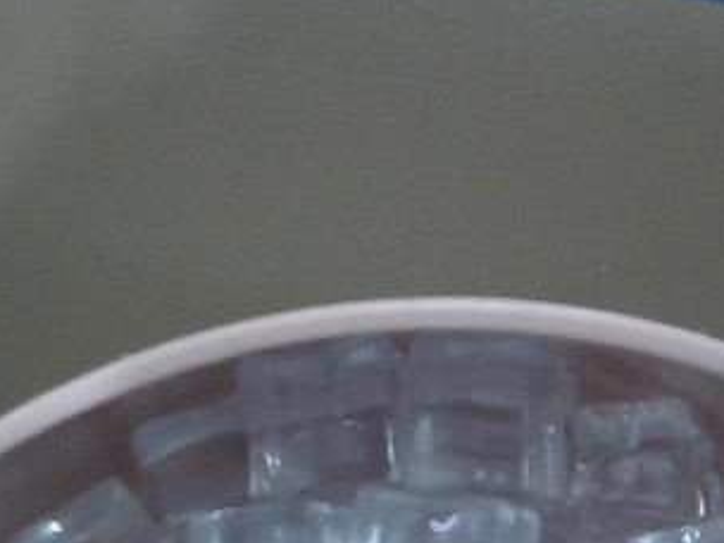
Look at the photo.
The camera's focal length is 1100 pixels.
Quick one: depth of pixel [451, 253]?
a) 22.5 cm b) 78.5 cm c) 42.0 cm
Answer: a
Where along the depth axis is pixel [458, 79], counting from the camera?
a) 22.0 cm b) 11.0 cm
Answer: a
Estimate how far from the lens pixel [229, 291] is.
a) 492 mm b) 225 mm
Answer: b
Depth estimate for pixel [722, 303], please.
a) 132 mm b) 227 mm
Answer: b
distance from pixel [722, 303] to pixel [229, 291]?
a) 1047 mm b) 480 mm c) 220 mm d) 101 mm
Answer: d
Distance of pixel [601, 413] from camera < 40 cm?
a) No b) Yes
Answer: b
